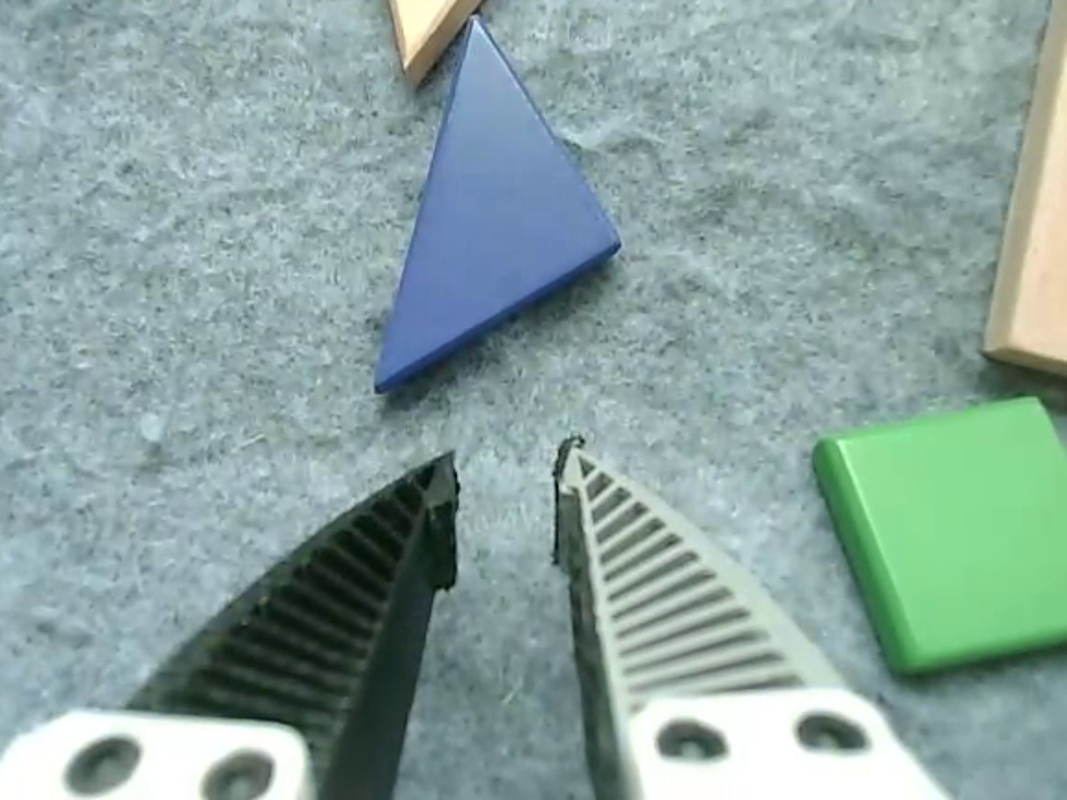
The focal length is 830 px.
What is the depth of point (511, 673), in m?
0.13
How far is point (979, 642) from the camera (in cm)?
12.1
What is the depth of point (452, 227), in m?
0.14
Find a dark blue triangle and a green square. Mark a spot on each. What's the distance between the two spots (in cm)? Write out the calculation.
Dark blue triangle: pixel (492, 220), depth ≈ 13.7 cm
Green square: pixel (962, 526), depth ≈ 12.4 cm
Difference in the image plane ≈ 8.4 cm
Depth difference = 13.7 − 12.4 = 1.3 cm
Straight-line distance = √(difference in the image plane² + depth difference²) = √(8.4² + 1.3²) = 8.5 cm
